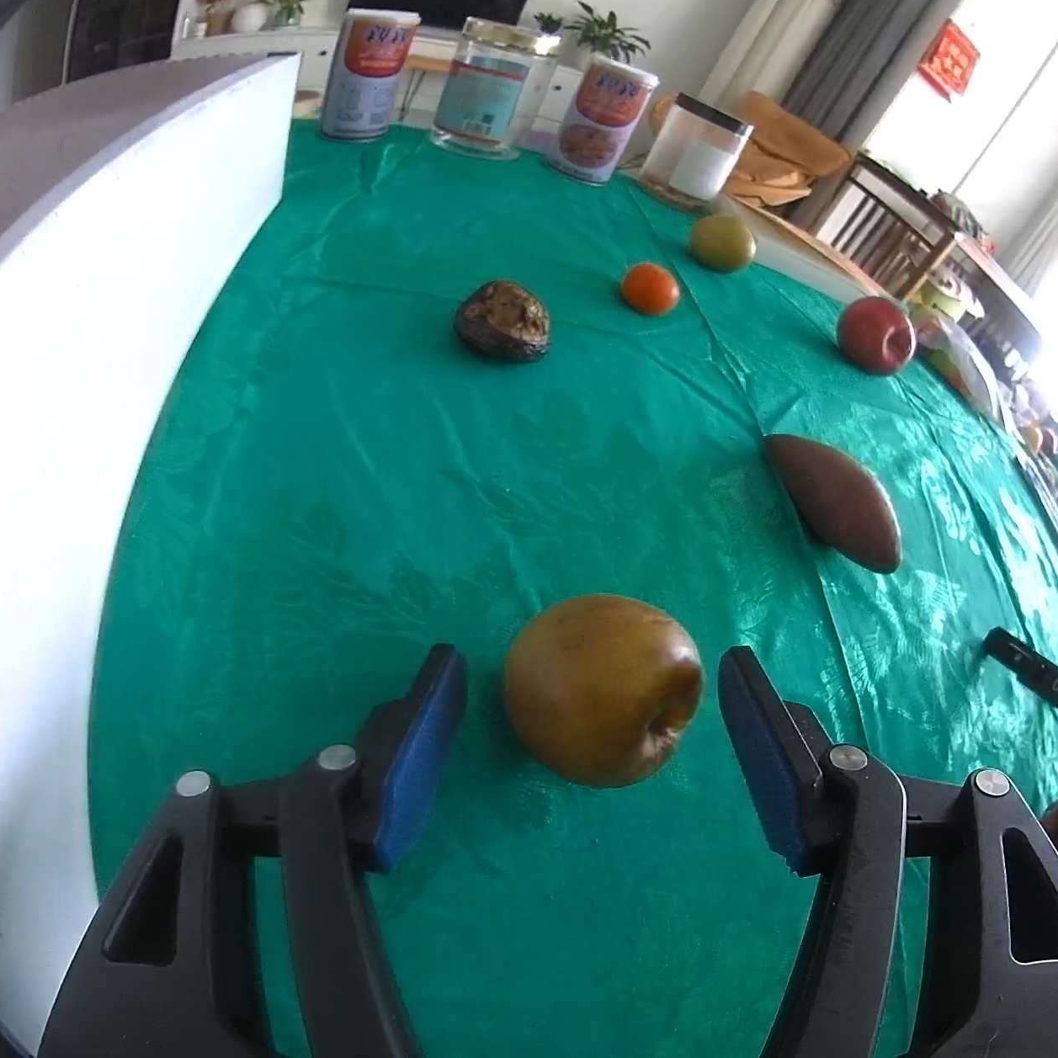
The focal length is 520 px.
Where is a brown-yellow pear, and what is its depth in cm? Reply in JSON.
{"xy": [603, 690], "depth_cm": 10.4}
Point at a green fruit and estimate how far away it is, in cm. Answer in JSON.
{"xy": [722, 242], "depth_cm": 35.2}
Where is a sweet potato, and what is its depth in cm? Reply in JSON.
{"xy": [836, 501], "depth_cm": 21.5}
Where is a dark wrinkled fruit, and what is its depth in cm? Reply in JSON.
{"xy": [503, 318], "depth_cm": 20.1}
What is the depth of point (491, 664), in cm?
14.5
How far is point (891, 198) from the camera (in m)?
1.74
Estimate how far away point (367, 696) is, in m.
0.12
